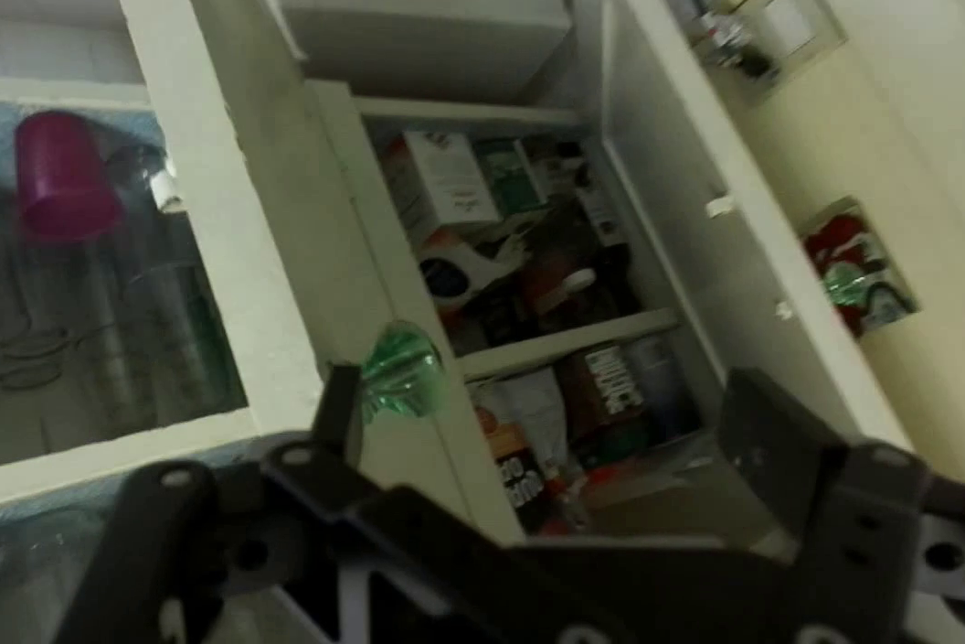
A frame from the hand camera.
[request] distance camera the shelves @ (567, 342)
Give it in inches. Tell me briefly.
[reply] The z-distance from the camera to the shelves @ (567, 342) is 30.1 in.
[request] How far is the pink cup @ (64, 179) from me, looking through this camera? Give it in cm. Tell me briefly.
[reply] The pink cup @ (64, 179) sits 51.5 cm from the camera.
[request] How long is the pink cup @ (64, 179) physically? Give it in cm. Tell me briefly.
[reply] Judging from the image, the pink cup @ (64, 179) is about 10.6 cm long.
